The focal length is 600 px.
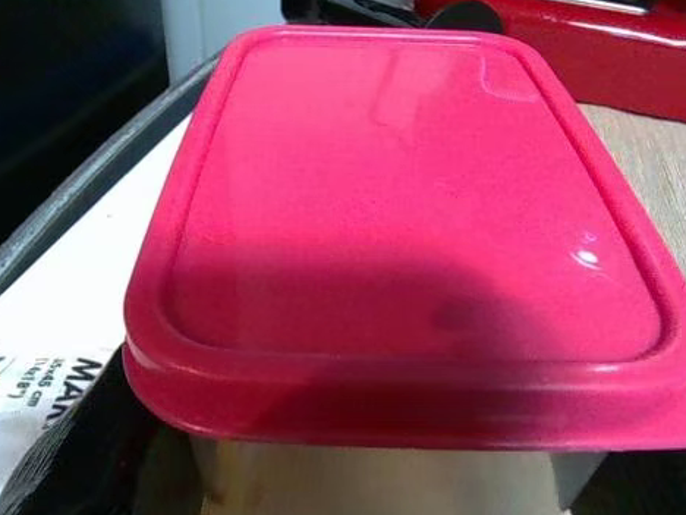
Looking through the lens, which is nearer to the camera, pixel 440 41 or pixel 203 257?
pixel 203 257

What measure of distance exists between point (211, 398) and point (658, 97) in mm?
276

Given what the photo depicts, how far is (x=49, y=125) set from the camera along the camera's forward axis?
0.39m

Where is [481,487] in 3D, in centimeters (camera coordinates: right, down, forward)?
(1.7, 2.9, 7.5)

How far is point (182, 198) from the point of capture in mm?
77

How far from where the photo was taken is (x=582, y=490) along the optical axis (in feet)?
0.26

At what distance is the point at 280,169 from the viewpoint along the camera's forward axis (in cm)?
8.5

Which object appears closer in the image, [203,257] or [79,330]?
[203,257]

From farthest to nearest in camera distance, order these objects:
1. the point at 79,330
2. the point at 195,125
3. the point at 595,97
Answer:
the point at 595,97, the point at 79,330, the point at 195,125

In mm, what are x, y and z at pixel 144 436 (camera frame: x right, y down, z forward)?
(-21, 19, 63)

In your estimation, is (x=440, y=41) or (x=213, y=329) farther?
(x=440, y=41)

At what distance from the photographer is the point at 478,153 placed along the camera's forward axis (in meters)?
0.09

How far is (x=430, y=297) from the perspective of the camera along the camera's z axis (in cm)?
6.6

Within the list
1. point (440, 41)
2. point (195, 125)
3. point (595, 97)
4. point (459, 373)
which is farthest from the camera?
point (595, 97)

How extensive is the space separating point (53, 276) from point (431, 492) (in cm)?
12.7

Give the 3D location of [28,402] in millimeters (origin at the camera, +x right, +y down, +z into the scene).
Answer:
(-65, 30, 121)

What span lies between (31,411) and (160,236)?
0.238ft

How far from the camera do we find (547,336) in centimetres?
6.2

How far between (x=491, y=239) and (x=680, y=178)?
0.649ft

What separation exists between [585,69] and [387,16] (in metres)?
0.09

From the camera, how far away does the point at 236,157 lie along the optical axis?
87 mm

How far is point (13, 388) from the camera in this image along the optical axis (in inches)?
4.90

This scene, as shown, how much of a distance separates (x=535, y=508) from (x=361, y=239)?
43mm
